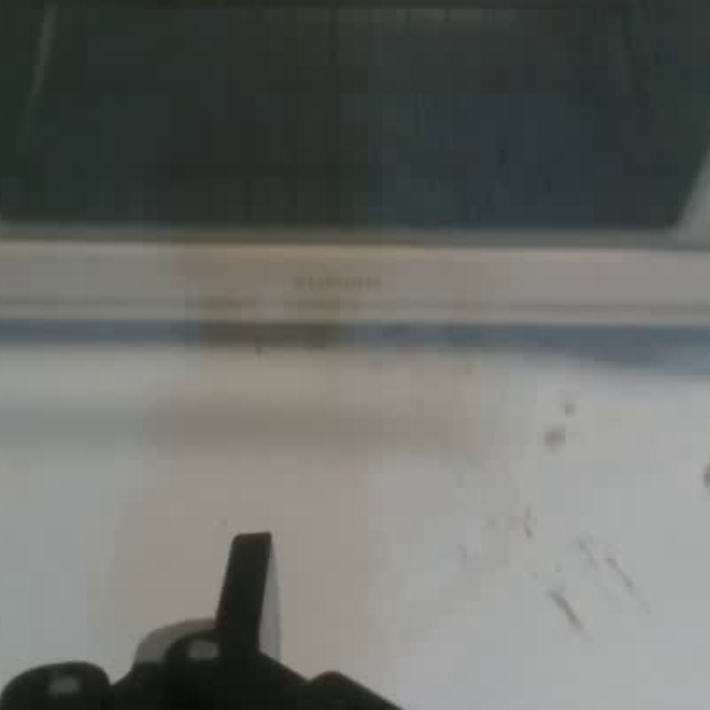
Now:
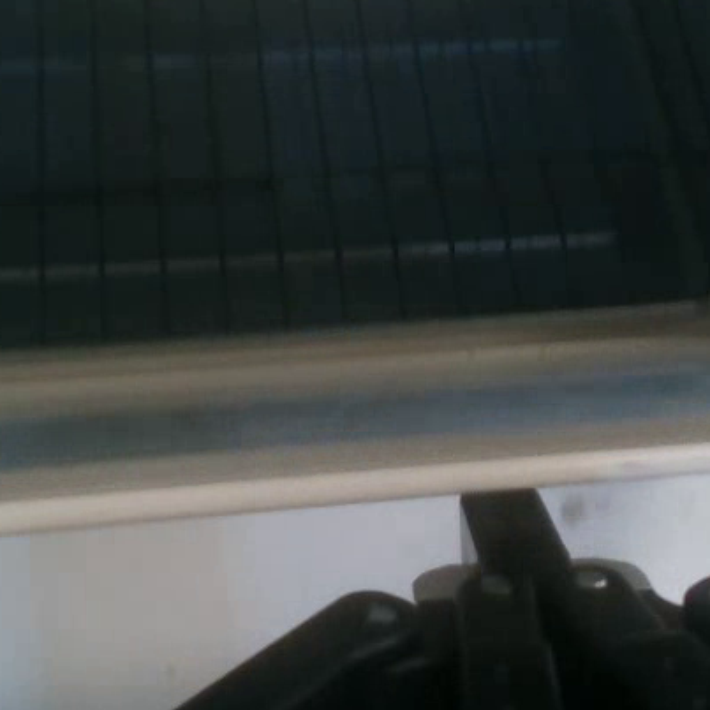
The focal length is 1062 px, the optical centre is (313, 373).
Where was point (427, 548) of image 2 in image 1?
[437, 440]
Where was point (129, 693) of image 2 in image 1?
[197, 515]
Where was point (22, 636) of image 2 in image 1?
[121, 470]
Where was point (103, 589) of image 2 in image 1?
[185, 445]
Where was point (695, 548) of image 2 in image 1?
[653, 459]
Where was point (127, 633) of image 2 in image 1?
[200, 476]
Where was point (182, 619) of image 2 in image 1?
[242, 470]
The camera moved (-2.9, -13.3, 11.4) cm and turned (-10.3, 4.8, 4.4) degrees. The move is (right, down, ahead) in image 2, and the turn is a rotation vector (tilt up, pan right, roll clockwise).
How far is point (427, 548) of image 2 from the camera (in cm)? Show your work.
Match in image 1: (437, 440)
Lens distortion: small
With the camera's turn undone = (437, 440) rotated by (10.3, -4.8, -4.4) degrees = (345, 242)
Disparity in y = 242 - 548 = -306 px
Pixels from centre = 242 - 373 = -131 px
Depth = (focal length * move down - pixels from centre * move ahead) / disparity = (1062 * (-13.3) - (-131) * 11.4) / (-306) = (-14124.6 - (-1493.4)) / (-306) = -12631.2 / (-306) = 41.3 cm
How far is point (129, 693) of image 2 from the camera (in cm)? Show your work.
Match in image 1: (197, 515)
Lens distortion: small
With the camera's turn undone = (197, 515) rotated by (10.3, -4.8, -4.4) degrees = (111, 336)
Disparity in y = 336 - 693 = -357 px
Pixels from centre = 336 - 373 = -37 px
Depth = (focal length * move down - pixels from centre * move ahead) / disparity = (1062 * (-13.3) - (-37) * 11.4) / (-357) = (-14124.6 - (-421.8)) / (-357) = -13702.8 / (-357) = 38.4 cm
